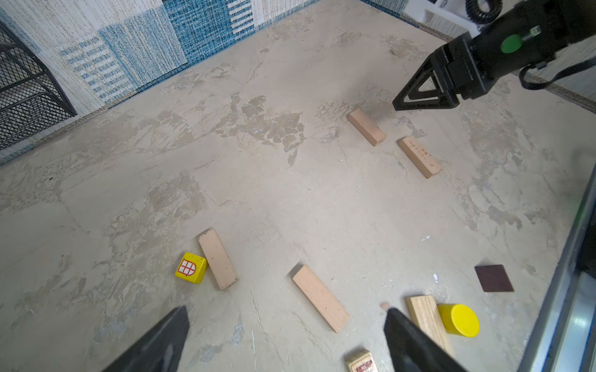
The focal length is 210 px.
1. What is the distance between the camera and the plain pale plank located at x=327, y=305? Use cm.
25.4
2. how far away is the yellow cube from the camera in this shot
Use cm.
26.9
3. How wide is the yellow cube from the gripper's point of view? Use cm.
3.3
